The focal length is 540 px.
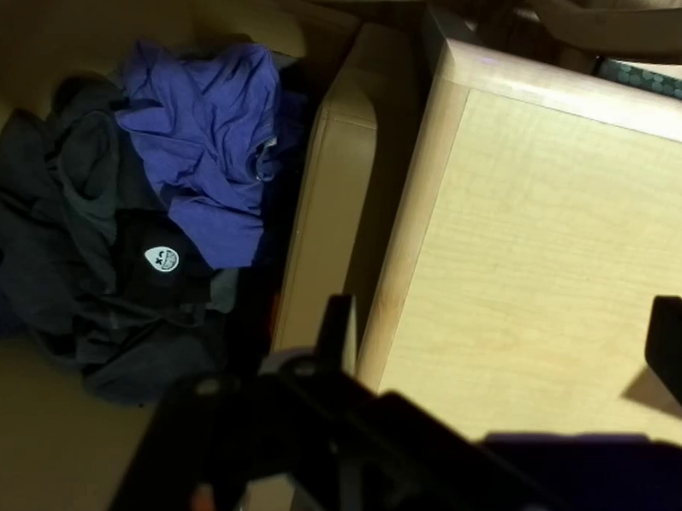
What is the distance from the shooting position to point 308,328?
573 millimetres

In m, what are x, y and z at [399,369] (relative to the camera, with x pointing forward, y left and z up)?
(0.505, -0.055, -0.107)

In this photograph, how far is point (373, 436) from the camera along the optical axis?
0.088m

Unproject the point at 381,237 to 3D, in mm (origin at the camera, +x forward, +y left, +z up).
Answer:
(514, -39, 17)

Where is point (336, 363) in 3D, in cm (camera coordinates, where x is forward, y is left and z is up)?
(12.6, 0.1, -2.5)

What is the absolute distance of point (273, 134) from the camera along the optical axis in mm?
608

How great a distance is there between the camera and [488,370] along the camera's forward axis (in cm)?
49.9

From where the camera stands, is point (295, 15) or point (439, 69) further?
point (295, 15)

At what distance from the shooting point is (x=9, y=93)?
0.686 m

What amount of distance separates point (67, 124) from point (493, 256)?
50.4cm

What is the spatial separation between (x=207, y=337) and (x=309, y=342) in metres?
0.229

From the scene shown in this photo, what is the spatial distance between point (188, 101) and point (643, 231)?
47.0cm

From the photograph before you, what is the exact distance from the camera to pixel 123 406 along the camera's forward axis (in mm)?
762

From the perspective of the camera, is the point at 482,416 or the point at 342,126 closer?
the point at 342,126

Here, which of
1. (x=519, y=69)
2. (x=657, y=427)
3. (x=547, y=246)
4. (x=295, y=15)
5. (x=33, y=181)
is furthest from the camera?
(x=33, y=181)

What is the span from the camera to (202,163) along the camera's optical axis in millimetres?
619

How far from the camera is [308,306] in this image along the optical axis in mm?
562

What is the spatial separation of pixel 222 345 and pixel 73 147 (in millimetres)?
308

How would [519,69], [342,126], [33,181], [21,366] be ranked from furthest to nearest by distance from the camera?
[21,366] → [33,181] → [342,126] → [519,69]

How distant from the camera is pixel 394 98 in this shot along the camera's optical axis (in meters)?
0.482

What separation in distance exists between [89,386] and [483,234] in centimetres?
56.9

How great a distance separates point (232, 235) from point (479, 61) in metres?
0.364
